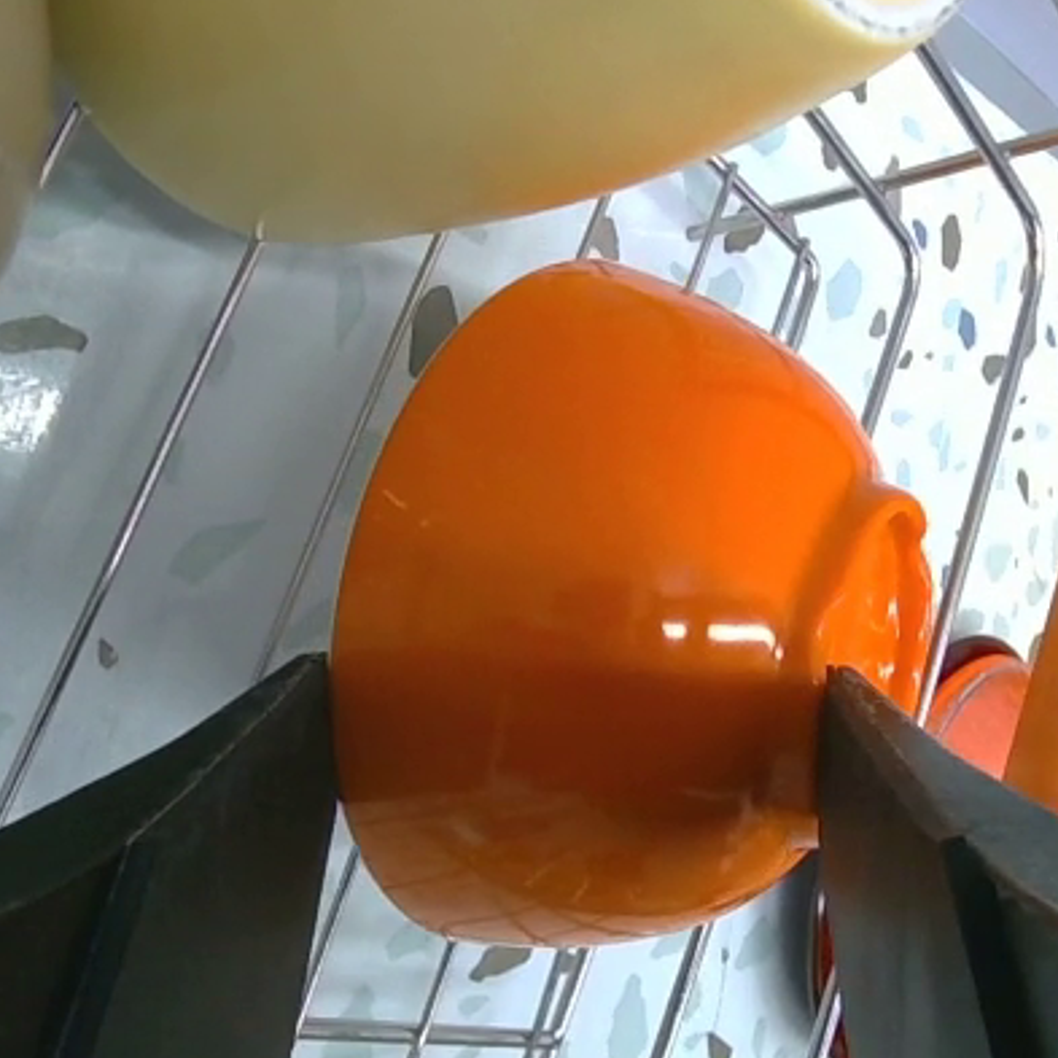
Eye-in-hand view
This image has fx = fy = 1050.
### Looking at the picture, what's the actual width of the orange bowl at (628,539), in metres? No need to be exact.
About 0.07 metres.

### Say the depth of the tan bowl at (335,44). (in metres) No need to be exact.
About 0.11 metres.

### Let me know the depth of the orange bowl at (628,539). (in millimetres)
About 126 millimetres.

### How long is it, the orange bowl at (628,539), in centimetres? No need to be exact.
About 9 centimetres.

